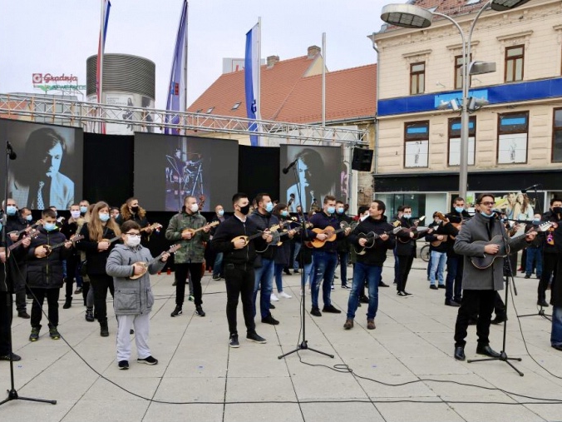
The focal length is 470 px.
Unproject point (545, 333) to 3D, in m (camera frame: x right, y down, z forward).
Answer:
(4.04, 1.86, 7.04)

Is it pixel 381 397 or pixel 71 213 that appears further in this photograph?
pixel 71 213

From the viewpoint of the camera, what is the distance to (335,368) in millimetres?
5315

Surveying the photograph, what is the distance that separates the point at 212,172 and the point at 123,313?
10.1 m

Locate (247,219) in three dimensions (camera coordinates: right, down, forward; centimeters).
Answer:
(-46, 12, 651)

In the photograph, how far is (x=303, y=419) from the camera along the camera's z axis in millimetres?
3984

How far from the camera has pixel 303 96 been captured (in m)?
32.8

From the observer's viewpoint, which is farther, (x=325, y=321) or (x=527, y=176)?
(x=527, y=176)

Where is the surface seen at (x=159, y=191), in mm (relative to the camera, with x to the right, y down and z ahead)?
(-3670, -577, 14305)

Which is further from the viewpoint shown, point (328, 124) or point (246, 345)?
point (328, 124)

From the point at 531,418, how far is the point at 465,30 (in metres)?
23.4

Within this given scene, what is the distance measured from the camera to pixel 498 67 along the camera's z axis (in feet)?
73.8

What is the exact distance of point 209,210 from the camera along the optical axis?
49.8ft

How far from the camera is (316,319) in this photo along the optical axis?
7.83 m

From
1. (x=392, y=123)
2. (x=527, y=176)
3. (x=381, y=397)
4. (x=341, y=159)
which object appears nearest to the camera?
(x=381, y=397)

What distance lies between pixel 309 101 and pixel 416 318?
84.6 feet

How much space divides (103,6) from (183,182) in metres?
7.11

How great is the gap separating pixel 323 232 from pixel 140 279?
347 centimetres

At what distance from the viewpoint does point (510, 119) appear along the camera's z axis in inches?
876

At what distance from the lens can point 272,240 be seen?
6.65 meters

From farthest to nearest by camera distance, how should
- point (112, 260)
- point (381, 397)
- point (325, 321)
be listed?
point (325, 321) > point (112, 260) > point (381, 397)

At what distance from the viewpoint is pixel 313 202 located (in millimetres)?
16206

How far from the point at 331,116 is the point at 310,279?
21.5 metres
